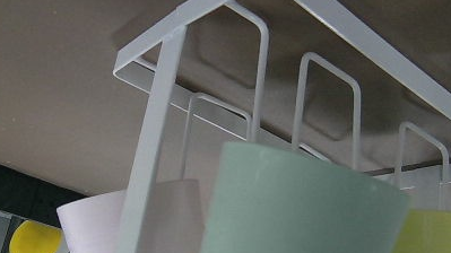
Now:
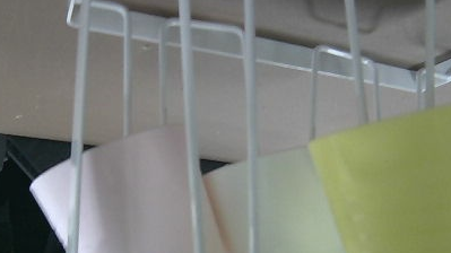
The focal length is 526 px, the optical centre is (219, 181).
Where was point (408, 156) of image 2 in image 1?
[402, 245]
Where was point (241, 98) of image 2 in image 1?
[202, 166]
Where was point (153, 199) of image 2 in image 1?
[176, 239]
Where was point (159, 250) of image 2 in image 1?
out of view
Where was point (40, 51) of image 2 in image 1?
[50, 84]
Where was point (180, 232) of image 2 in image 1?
out of view
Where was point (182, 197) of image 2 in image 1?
[195, 242]
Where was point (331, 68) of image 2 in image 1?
hidden
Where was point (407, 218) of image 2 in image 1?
out of view
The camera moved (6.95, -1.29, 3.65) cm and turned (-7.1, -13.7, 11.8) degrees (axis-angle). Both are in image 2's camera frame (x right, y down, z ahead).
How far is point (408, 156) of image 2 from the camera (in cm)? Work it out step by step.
Same point in image 1: (402, 245)
Lens distortion: small
With the camera's turn undone = (402, 245) rotated by (7.1, 13.7, -11.8) degrees = (561, 126)
Shift in x = 561 − 408 = 153 px
Pixels from centre = 561 − 219 = 342 px
Depth = (focal length × move right − pixels from centre × move ahead) / shift = (526 × 6.95 − 342 × 3.65) / 153 = (3655.7 − 1248.3) / 153 = 2407.4 / 153 = 15.7 cm
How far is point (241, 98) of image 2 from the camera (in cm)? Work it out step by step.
Same point in image 1: (202, 166)
Lens distortion: small
With the camera's turn undone = (202, 166) rotated by (7.1, 13.7, -11.8) degrees = (319, 90)
Shift in x = 319 − 241 = 78 px
Pixels from centre = 319 − 219 = 100 px
Depth = (focal length × move right − pixels from centre × move ahead) / shift = (526 × 6.95 − 100 × 3.65) / 78 = (3655.7 − 365) / 78 = 3290.7 / 78 = 42.2 cm
